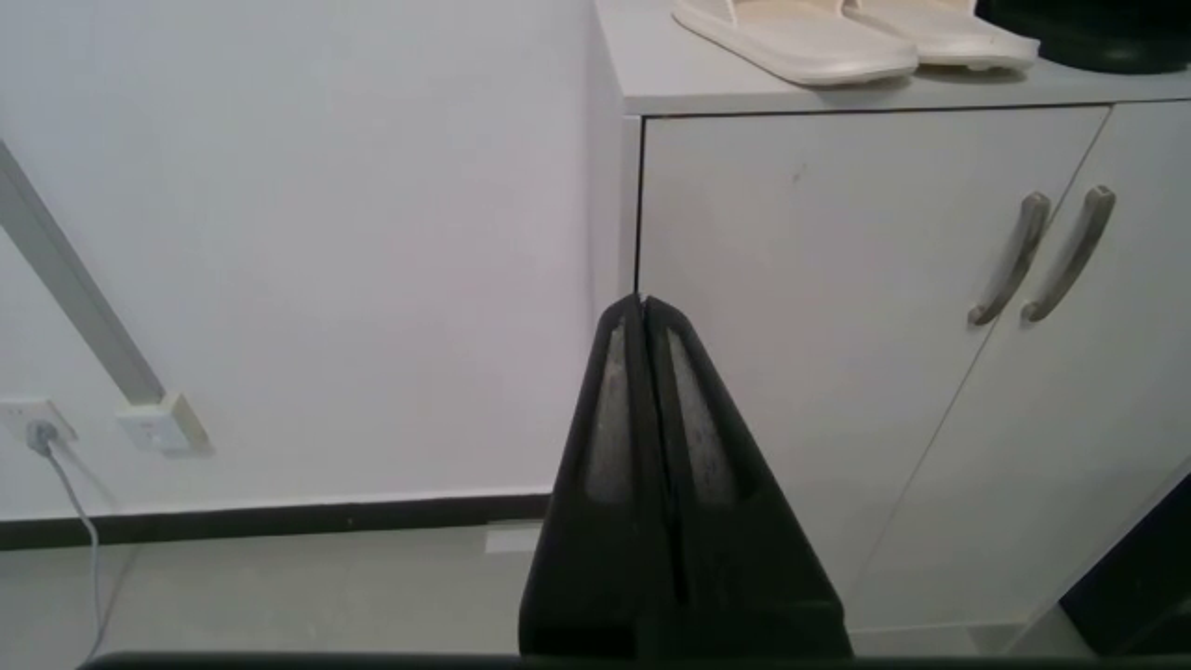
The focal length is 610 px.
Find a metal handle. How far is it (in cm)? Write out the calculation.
Location: (1102, 198)
Endpoints: (1035, 321), (1109, 189)
Size in the image = √((1109 - 1035)² + (321 - 189)²) = 151 px
Actual size ≈ 8.2 cm
Distance = focal length · actual size / size in the image = 610 · 8.2 / 151 = 33.1 cm
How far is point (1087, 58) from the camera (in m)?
0.299
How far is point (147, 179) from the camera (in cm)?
51.3
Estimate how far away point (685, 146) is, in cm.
28.2
